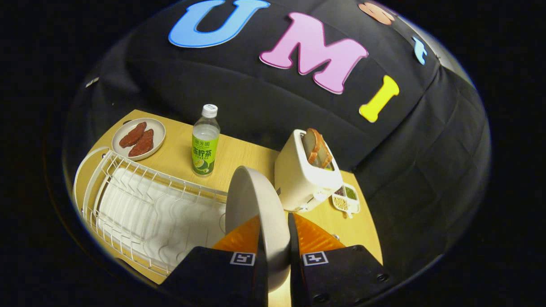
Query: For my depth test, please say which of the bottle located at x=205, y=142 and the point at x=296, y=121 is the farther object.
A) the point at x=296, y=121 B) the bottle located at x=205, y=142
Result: A
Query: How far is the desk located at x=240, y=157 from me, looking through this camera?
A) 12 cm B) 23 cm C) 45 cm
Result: C
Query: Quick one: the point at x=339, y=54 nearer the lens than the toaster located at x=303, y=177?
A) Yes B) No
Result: B
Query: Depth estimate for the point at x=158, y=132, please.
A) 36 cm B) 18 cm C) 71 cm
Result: A
